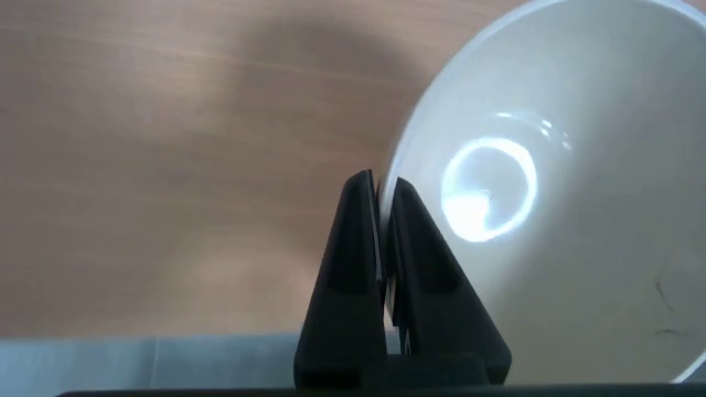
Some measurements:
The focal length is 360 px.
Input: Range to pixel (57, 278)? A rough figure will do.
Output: 18 cm.
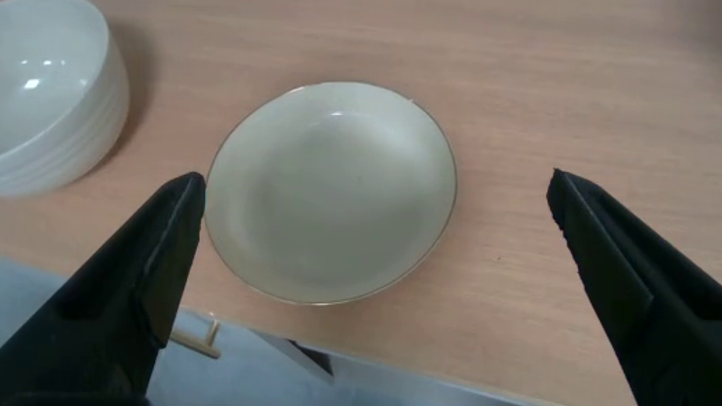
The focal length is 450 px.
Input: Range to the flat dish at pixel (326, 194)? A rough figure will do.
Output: 29 cm.
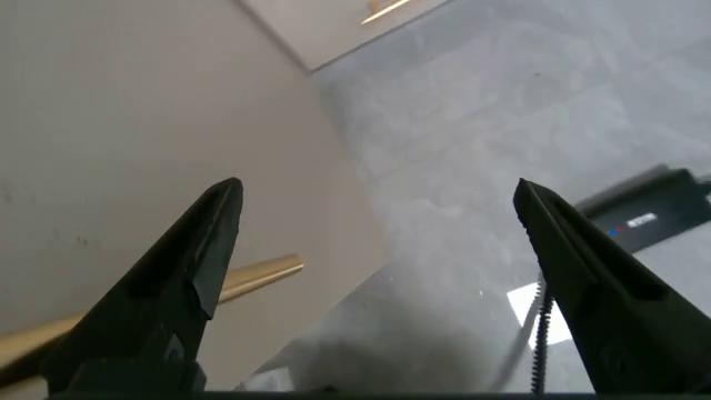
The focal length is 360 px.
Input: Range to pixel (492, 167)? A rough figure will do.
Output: 72 cm.
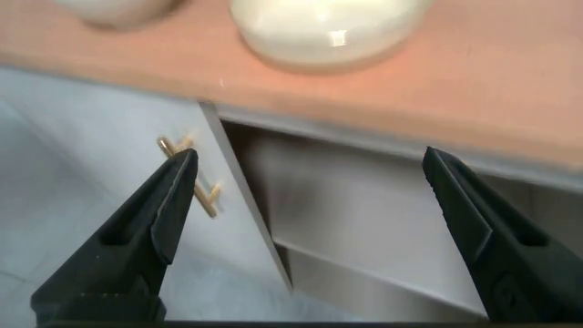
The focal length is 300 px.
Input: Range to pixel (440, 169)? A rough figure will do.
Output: 12 cm.
